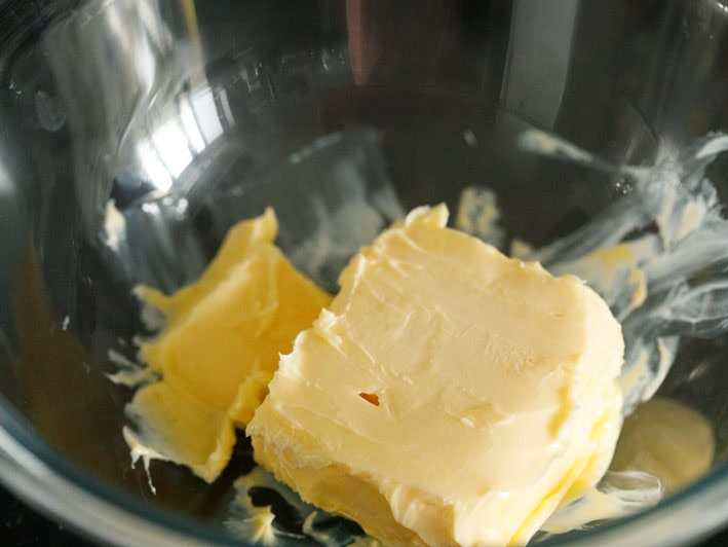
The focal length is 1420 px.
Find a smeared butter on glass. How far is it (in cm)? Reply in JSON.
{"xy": [218, 350], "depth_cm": 34.4}
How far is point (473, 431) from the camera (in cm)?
30.6
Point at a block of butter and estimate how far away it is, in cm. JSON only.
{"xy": [447, 391], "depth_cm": 31.6}
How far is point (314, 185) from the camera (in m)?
0.385
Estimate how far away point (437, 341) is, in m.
0.326
